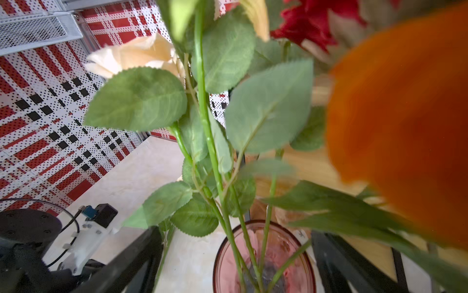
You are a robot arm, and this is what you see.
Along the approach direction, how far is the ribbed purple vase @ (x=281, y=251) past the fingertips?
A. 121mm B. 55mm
B
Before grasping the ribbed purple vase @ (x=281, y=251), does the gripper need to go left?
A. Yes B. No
B
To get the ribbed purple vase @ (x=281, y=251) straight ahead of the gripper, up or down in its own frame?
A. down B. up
A
